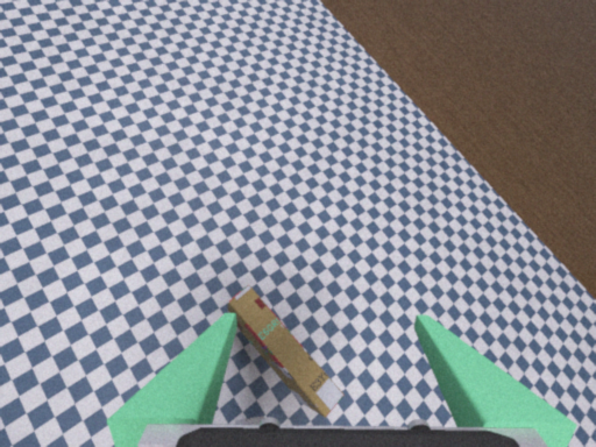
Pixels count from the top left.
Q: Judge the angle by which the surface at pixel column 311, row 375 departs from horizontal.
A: 0 deg.
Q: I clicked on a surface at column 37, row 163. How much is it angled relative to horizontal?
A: 0 deg.
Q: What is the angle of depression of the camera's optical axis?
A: 64 deg.
